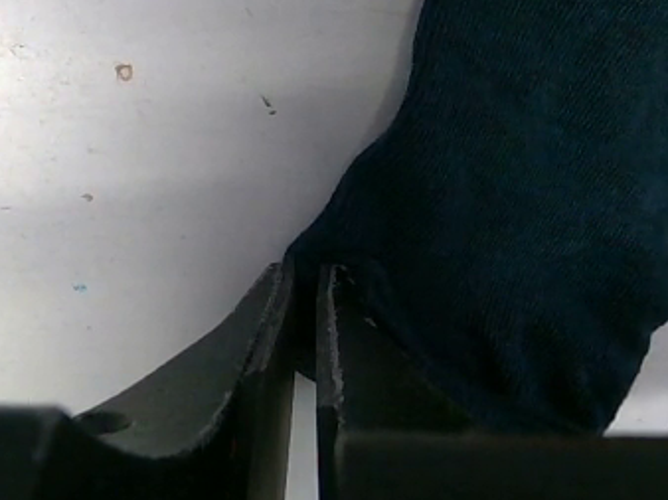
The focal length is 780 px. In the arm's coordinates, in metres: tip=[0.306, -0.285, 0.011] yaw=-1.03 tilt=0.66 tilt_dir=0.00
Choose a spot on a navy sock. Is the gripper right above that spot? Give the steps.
Navy sock: pixel (597, 66)
Spot straight below the gripper: (300, 272)
Offset right in the picture ≈ 0.057 m
Offset up in the picture ≈ 0.039 m
Picture right, in the arm's axes = (cos(yaw), sin(yaw)) = (cos(-1.03), sin(-1.03)) = (0.515, -0.857)
Picture up, in the arm's axes = (-sin(yaw), cos(yaw)) = (0.857, 0.515)
Move = offset right * picture right + offset up * picture up = 0.057 * (0.515, -0.857) + 0.039 * (0.857, 0.515) = (0.063, -0.029) m
New position = tip + move = (0.306, -0.285) + (0.063, -0.029) = (0.369, -0.314) m
Distance to move = sqrt(0.063^2 + (-0.029)^2) = 0.069 m
Lined up (within 0.02 m)? 0.069 >= 0.02, so no
